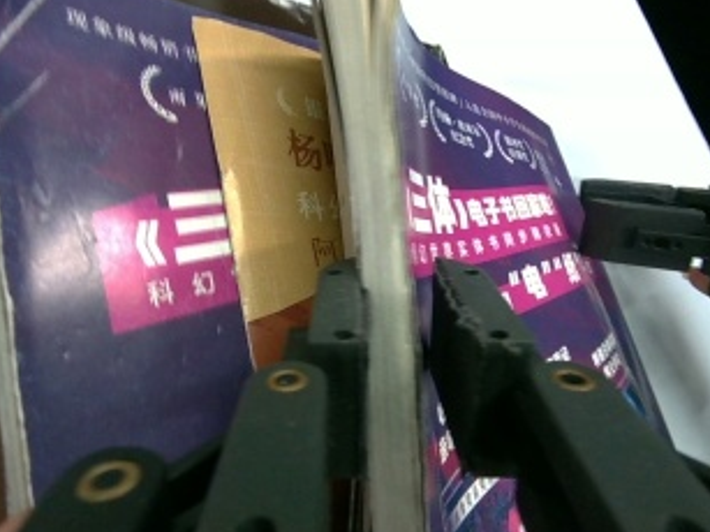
(1) How much further away from here is the spot at x=688, y=368 than the spot at x=234, y=230? In cm, please. Just the number.
Solution: 15.3
(2) What distance is the spot at x=662, y=385 from the camera at? In cm, please. Just the number.
Solution: 24.2
(3) Check: the spot at x=15, y=352 nearer than 3.3 centimeters to camera?
Solution: no
